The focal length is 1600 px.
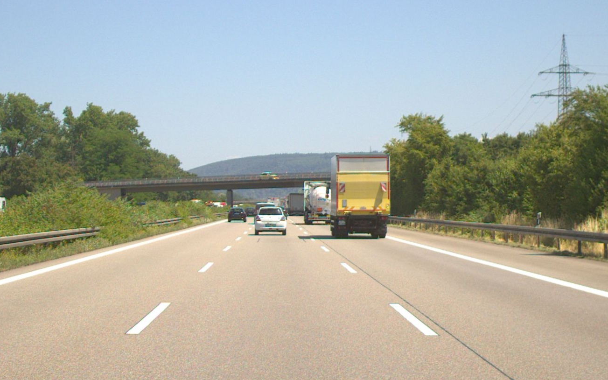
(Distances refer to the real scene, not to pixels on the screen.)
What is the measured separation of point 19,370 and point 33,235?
91.1ft

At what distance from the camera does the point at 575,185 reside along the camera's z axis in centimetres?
7391

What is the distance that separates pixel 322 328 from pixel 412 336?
5.41 feet

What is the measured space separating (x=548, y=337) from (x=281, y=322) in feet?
12.4

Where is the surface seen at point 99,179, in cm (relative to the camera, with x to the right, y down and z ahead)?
(-820, -41, 6396)

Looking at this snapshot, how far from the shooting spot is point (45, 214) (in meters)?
50.6

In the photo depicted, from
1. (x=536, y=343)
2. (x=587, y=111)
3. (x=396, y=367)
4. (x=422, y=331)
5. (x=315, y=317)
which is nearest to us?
(x=396, y=367)

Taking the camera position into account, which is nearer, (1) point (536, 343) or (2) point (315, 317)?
(1) point (536, 343)

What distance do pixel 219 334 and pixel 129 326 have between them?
1.44 m

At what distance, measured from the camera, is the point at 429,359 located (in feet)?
52.1

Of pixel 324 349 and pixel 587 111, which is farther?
pixel 587 111

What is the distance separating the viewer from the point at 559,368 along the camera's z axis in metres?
15.0

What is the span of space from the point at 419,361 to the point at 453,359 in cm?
41

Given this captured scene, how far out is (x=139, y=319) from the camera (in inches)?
816

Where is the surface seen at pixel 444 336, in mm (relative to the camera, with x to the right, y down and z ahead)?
(1650, 1699, 18692)

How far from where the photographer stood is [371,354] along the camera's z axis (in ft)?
53.4

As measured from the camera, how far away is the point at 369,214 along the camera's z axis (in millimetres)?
74287

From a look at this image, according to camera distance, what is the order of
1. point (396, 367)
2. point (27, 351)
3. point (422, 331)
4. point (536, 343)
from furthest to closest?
point (422, 331) → point (536, 343) → point (27, 351) → point (396, 367)

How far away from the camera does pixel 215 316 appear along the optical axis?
2173 cm

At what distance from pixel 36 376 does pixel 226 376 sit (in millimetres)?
1682

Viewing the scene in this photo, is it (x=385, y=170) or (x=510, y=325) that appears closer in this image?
(x=510, y=325)

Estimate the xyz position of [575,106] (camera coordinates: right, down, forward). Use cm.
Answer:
(1108, -338, 6540)

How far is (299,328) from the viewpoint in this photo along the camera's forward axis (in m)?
19.8
